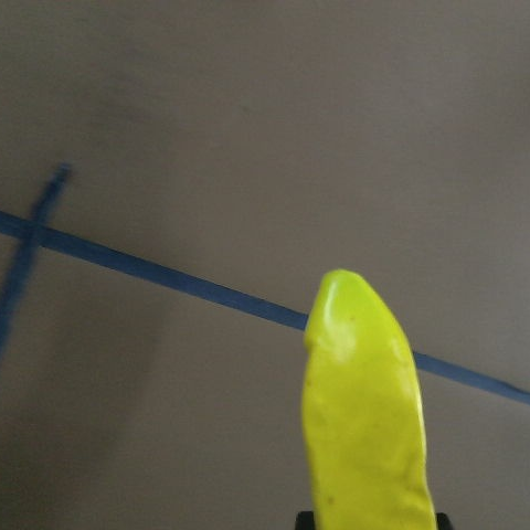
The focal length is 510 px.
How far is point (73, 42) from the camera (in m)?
0.270
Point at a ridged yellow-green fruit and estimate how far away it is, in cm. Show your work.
Position in the image: (363, 420)
Opposite edges: (303, 410), (419, 395)
Size in the image = sqrt((419 - 303)^2 + (410 - 395)^2) = 117 px
Real size ≈ 3.4 cm
Depth = focal length * real size / size in the image = 510 * 3.4 / 117 = 14.8 cm
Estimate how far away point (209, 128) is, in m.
0.292
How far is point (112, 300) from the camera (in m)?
0.259
